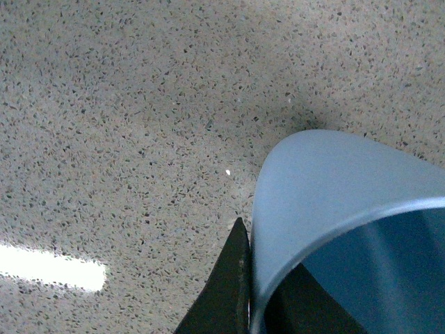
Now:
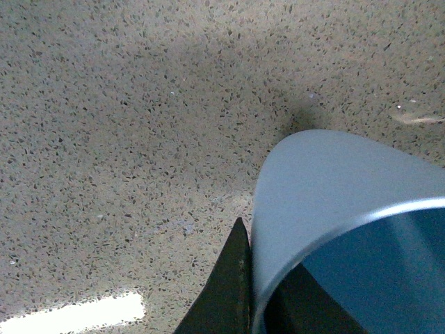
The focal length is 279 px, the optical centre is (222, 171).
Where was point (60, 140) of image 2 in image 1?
hidden
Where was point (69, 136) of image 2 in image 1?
hidden
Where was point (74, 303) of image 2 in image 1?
out of view
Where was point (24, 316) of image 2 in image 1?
out of view
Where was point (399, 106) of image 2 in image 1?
out of view
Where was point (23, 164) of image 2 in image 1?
hidden
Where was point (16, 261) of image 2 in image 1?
hidden
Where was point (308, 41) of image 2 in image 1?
out of view
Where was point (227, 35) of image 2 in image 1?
out of view
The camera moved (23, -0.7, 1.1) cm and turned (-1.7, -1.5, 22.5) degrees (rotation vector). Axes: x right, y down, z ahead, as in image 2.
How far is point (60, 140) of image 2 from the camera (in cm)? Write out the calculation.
Same point in image 1: hidden, so can't triangulate
Depth by eye ≈ 18.0 cm
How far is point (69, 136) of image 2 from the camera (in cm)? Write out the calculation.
Same point in image 1: hidden, so can't triangulate
Depth by eye ≈ 18.0 cm
